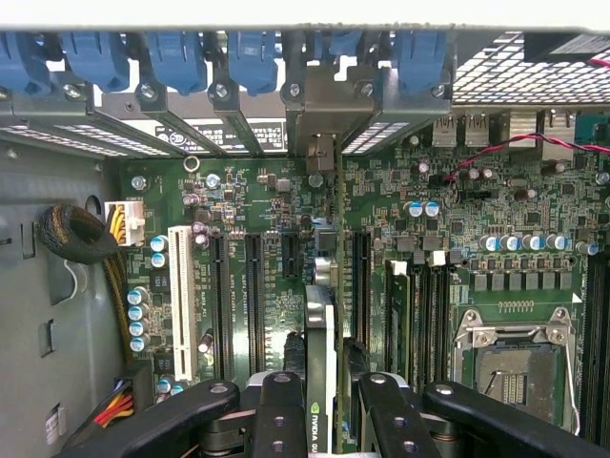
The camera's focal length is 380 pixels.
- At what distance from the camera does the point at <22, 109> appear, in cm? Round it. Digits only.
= 10
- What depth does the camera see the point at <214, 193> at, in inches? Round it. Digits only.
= 8
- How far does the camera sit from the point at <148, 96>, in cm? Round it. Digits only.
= 10
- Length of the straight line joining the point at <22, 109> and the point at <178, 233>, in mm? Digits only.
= 107
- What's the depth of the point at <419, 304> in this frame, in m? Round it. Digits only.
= 0.22
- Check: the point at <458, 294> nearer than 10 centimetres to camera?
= no
